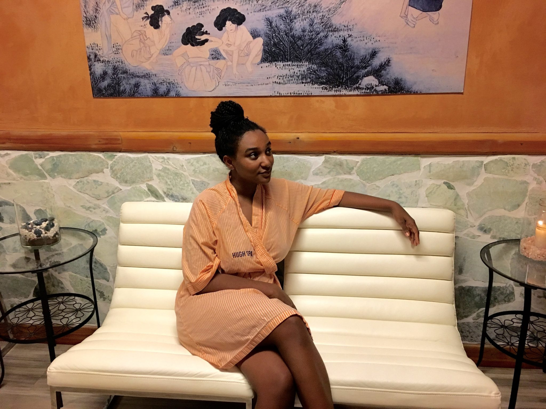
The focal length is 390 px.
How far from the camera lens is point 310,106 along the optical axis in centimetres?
190

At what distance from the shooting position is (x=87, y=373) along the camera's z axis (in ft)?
4.75

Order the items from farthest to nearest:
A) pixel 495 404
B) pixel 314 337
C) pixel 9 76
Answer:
pixel 9 76
pixel 314 337
pixel 495 404

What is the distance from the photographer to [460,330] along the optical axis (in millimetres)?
2121

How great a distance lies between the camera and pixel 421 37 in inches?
69.3

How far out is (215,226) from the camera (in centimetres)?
161

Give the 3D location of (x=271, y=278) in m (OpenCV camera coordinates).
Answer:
(-0.01, 0.33, 1.71)

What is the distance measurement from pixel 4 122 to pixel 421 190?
7.31ft

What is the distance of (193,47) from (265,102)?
1.40ft

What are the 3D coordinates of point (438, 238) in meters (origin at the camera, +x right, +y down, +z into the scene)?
(0.75, 0.15, 1.76)

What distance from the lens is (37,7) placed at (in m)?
1.92

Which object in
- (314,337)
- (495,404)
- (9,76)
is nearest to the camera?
(495,404)

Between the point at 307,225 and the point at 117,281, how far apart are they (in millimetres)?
987

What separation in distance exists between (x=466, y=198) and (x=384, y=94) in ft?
2.18

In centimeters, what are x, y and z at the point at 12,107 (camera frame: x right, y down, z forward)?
(-139, -52, 207)

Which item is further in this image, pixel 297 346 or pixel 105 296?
pixel 105 296

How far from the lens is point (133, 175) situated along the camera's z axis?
6.83ft

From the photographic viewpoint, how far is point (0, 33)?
6.45 ft

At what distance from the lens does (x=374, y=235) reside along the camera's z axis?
179 centimetres

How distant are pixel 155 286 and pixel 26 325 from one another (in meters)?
1.04

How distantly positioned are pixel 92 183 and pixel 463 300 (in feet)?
6.89

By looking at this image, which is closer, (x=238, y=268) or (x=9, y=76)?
(x=238, y=268)

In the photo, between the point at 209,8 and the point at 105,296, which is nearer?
the point at 209,8
